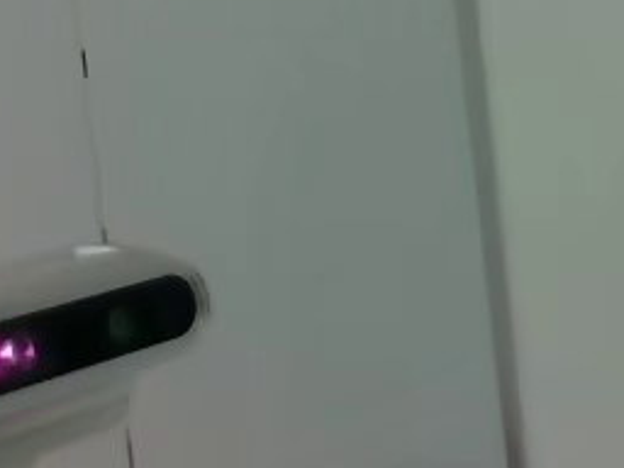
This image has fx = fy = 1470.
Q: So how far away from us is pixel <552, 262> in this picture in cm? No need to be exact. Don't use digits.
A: One hundred eight centimetres
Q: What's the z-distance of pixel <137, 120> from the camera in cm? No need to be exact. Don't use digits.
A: One hundred fourteen centimetres
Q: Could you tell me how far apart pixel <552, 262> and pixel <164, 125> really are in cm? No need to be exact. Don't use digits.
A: Thirty-one centimetres
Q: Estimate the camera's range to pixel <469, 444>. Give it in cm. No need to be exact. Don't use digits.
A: One hundred eighteen centimetres
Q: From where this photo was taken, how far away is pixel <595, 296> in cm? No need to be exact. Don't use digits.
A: One hundred three centimetres
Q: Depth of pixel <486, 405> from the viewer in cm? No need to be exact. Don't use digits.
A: One hundred eighteen centimetres
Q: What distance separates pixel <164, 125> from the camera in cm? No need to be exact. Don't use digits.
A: One hundred fifteen centimetres
